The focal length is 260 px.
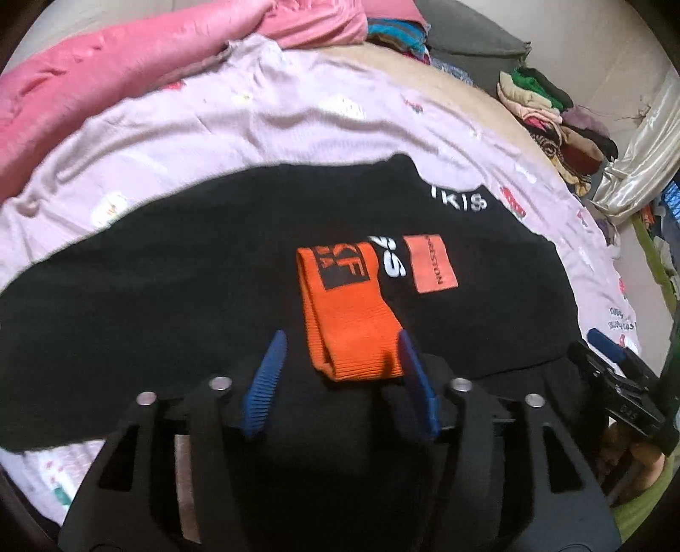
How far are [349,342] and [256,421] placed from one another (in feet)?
0.243

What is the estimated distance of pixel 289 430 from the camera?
105mm

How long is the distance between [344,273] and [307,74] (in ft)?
1.282

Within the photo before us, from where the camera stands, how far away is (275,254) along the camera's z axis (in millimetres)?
156

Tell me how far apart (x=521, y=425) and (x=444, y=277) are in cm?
14.8

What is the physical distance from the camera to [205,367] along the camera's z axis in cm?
10.5

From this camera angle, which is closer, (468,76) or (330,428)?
(330,428)

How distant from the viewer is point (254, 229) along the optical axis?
0.527 feet

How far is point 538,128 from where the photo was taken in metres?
1.080

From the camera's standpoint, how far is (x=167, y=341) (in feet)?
0.348

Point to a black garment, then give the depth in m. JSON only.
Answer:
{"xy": [169, 297], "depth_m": 0.121}

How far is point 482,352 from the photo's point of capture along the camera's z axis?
0.163m

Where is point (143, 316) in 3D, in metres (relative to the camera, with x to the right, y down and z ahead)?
(-0.106, 0.024, 0.111)

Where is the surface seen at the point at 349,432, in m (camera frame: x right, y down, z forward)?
(0.005, 0.082, 0.114)

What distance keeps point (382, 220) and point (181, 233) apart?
14.4 cm

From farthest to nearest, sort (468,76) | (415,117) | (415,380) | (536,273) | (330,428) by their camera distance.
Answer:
1. (468,76)
2. (415,117)
3. (536,273)
4. (330,428)
5. (415,380)

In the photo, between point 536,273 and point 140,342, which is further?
point 536,273

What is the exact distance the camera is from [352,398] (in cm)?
12.6
